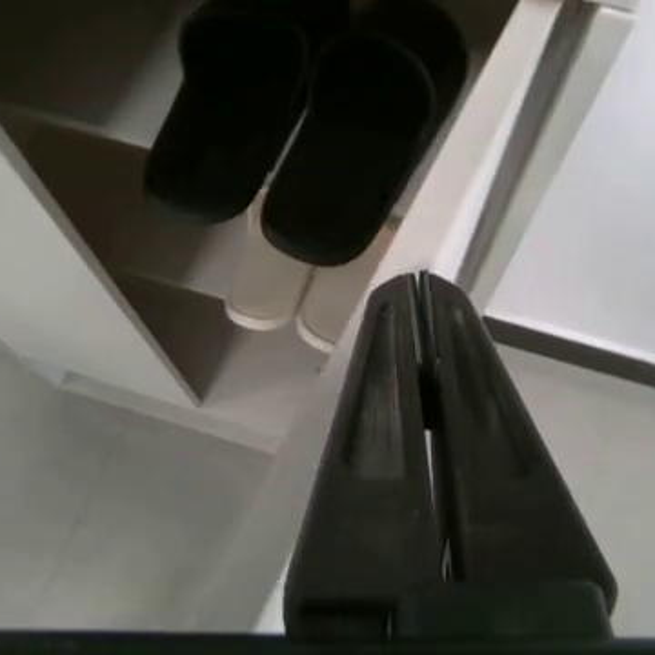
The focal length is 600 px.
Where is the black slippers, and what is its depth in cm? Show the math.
Location: (361, 137)
Edges: (184, 66), (424, 152)
Apparent size = √((424 - 184)² + (152 - 66)²) = 255 px
Physical size ≈ 18.8 cm
Depth = focal length × physical size / apparent size = 600 × 18.8 / 255 = 44.2 cm
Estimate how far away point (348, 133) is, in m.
0.417
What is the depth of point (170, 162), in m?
0.416
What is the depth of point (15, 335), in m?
0.748
